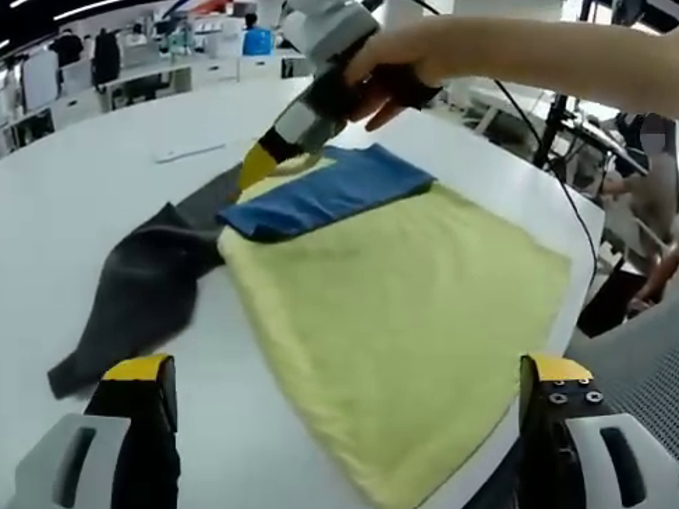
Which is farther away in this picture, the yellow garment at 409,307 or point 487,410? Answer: The yellow garment at 409,307
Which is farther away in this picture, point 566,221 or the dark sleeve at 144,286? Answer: Point 566,221
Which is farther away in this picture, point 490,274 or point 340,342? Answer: Point 490,274
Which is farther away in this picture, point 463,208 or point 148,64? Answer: Point 148,64
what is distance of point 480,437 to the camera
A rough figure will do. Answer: Around 6 in
